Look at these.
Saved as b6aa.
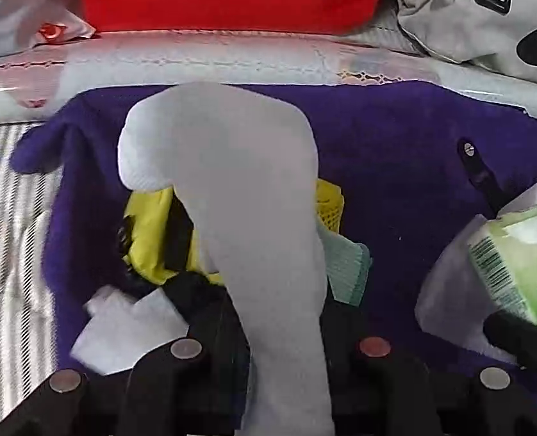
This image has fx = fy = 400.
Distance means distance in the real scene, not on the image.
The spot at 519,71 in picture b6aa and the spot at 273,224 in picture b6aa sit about 0.33 m from each other.
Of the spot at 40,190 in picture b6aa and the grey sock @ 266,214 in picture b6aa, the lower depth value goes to the grey sock @ 266,214 in picture b6aa.
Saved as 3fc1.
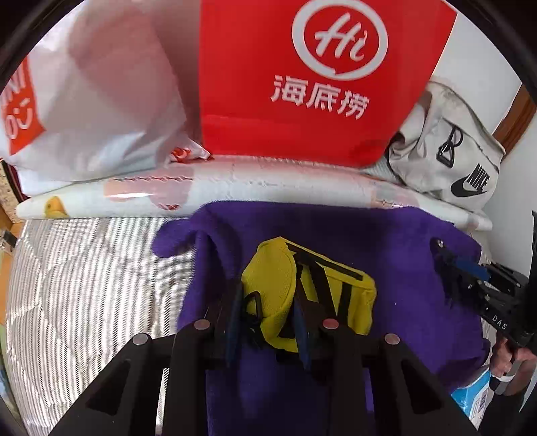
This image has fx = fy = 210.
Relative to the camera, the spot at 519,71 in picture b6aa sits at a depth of 0.29 m.
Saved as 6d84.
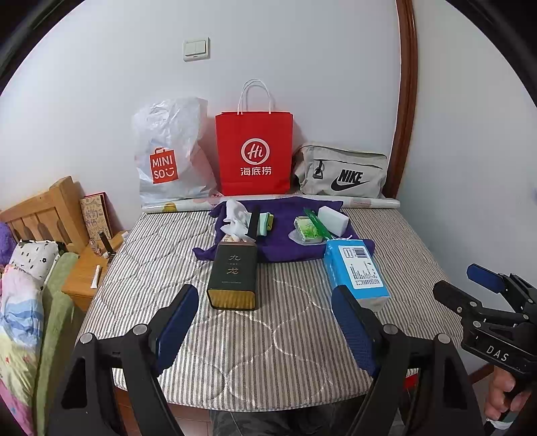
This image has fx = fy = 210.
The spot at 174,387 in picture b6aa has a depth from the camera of 0.07 m.
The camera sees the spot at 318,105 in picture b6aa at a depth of 0.22 m.
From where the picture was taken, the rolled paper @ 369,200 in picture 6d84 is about 0.63 m away.
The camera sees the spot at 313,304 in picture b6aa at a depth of 0.09 m.
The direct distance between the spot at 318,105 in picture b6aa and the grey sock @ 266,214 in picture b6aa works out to 0.14 m.
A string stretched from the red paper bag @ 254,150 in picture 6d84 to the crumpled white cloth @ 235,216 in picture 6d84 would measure 0.24 m.
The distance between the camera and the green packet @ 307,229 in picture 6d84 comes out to 0.49 m.
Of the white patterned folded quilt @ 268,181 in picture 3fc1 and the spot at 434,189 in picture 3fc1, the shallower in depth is the white patterned folded quilt @ 268,181 in picture 3fc1.
